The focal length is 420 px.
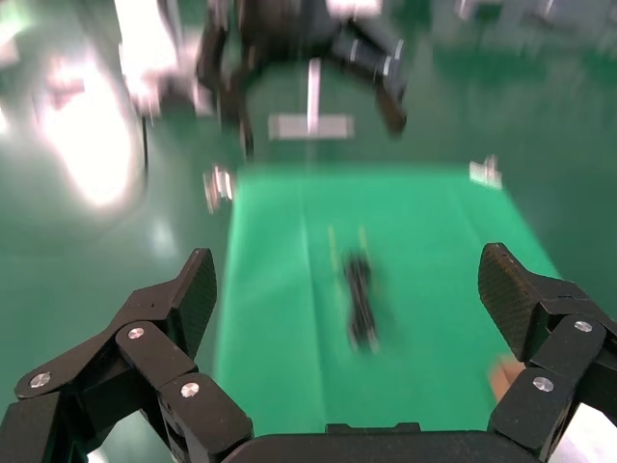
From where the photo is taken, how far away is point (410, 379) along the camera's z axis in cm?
63.0

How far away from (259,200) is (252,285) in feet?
0.805

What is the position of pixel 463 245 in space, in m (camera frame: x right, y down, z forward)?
(0.321, 0.029, 0.864)

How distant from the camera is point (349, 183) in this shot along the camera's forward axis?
3.294 feet

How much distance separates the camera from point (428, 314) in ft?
2.383

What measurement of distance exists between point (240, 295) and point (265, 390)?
184mm

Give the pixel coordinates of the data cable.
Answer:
(360,300)

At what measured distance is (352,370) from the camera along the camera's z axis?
64.1cm

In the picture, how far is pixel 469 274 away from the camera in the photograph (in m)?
0.804

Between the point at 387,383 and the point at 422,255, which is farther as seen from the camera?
the point at 422,255

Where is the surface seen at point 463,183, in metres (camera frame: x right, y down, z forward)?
(0.382, -0.118, 1.029)

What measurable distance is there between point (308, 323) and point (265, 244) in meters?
0.203

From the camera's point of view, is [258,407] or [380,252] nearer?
[258,407]

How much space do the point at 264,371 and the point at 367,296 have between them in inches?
9.08

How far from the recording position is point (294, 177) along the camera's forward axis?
3.312 feet

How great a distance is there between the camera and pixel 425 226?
90.4cm

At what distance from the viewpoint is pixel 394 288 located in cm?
77.0
